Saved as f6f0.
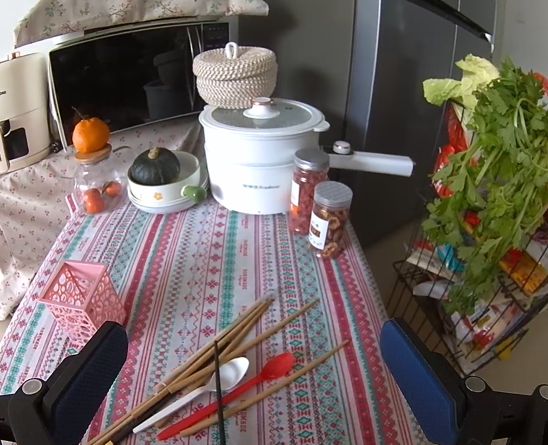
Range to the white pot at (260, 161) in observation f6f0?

0.494 meters

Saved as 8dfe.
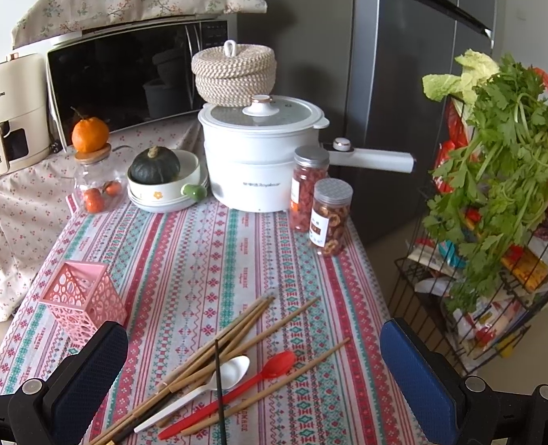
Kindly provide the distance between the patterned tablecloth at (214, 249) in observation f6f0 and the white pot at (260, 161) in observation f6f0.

0.171 meters

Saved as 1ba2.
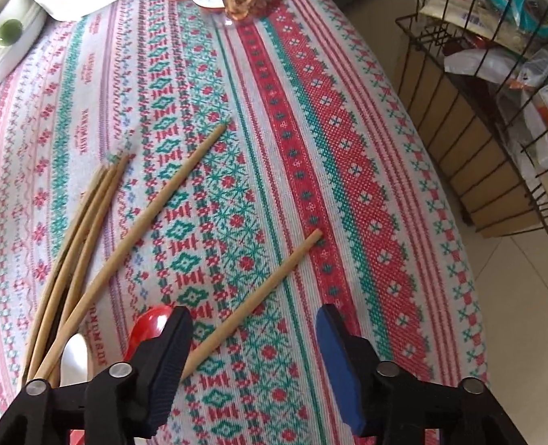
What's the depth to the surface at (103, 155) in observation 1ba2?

0.171 meters

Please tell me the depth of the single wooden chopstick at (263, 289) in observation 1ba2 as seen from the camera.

0.135 meters

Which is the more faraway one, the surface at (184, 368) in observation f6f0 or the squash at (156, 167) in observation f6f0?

the squash at (156, 167) in observation f6f0

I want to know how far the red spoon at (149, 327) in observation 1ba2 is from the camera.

0.135 meters

